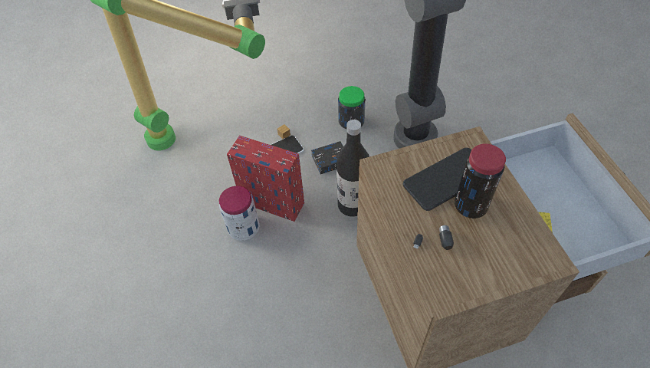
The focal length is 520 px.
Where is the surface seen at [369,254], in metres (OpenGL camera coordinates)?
(0.098, -0.158, -1.156)

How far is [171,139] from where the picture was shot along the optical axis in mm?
1460

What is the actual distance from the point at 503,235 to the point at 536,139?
308 mm

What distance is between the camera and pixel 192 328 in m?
1.16

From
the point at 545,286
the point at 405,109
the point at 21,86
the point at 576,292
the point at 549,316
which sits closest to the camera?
the point at 545,286

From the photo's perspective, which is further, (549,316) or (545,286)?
(549,316)

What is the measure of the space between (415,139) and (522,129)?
31.9 cm

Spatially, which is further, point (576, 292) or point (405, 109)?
point (405, 109)

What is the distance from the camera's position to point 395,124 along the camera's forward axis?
4.911 ft

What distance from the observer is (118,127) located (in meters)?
1.53

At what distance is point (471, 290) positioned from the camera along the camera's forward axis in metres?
0.84

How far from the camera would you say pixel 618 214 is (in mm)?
1006

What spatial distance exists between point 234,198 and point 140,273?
297 mm

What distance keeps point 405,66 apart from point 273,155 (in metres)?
0.67

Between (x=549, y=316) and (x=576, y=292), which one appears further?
(x=549, y=316)

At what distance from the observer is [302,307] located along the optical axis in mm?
1178

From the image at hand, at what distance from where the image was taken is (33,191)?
1.40 metres

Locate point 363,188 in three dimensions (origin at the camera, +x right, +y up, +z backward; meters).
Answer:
(0.077, -0.010, -1.031)

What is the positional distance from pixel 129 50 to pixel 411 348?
3.002ft

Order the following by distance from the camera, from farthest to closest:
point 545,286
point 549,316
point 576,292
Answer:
point 549,316 > point 576,292 > point 545,286

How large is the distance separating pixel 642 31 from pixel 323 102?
1.09 metres

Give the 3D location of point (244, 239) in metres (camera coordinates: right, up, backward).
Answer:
(-0.197, -0.137, -1.278)

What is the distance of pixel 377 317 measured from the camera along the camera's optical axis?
115.9 centimetres
